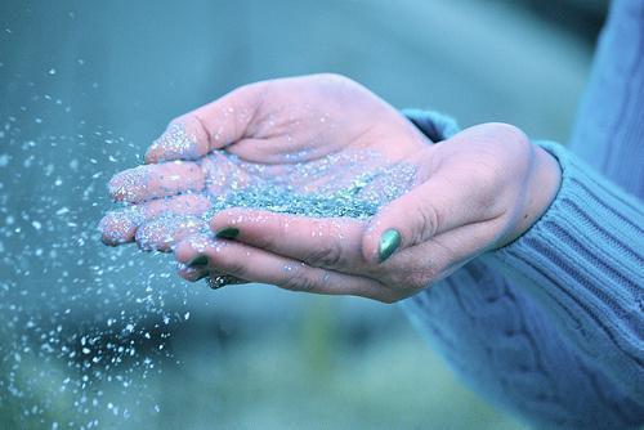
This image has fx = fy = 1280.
The pile of glitter — real length, in centimetres?
approx. 9.0cm

What depth does the camera see the pile of glitter at, in centimetres?
approx. 55.5cm

